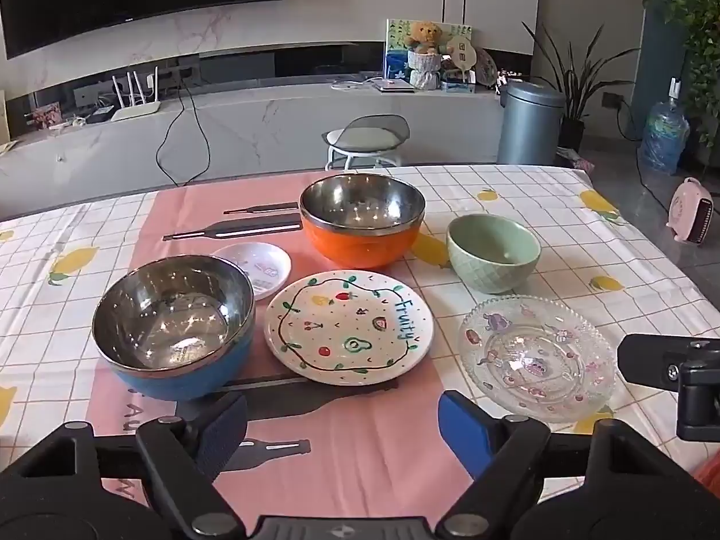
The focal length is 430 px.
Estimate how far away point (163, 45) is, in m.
1.427
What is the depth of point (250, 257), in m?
0.459
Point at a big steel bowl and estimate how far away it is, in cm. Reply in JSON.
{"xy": [350, 212], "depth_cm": 45.5}
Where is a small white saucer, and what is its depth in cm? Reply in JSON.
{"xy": [267, 264], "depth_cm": 44.9}
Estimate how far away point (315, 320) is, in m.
0.380
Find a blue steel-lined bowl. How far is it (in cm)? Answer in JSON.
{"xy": [174, 324], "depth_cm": 32.2}
